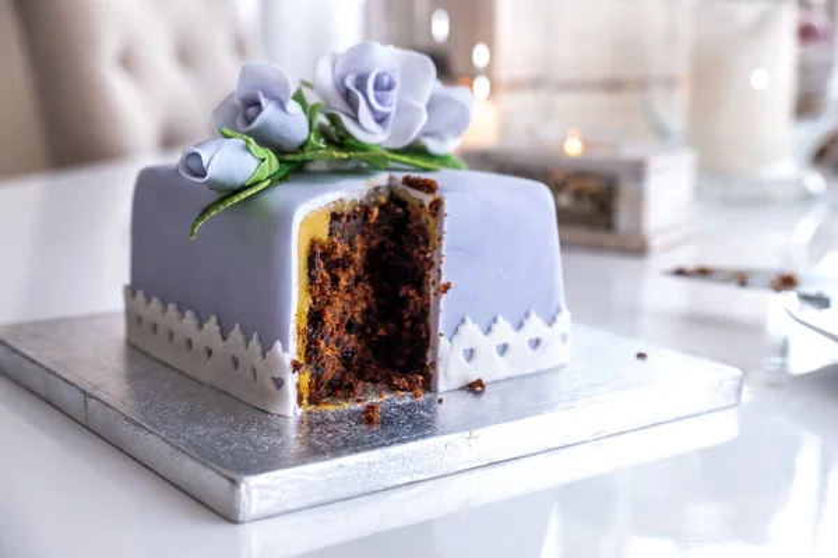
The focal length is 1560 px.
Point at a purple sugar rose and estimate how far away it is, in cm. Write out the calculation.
Position in the image: (377, 92)
Opposite edges: (316, 70), (426, 109)
Span in pixels = √((426 − 316)² + (109 − 70)²) = 117 px
Real span ≈ 5.0 cm
Distance = focal length × real span / span in pixels = 1560 × 5.0 / 117 = 66.7 cm
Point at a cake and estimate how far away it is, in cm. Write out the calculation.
Position in the image: (344, 244)
Opposite edges: (134, 232), (557, 257)
Span in pixels = √((557 − 134)² + (257 − 232)²) = 424 px
Real span ≈ 17.8 cm
Distance = focal length × real span / span in pixels = 1560 × 17.8 / 424 = 65.5 cm
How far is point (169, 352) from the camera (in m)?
0.685
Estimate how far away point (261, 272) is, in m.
0.616
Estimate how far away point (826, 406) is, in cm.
66.1
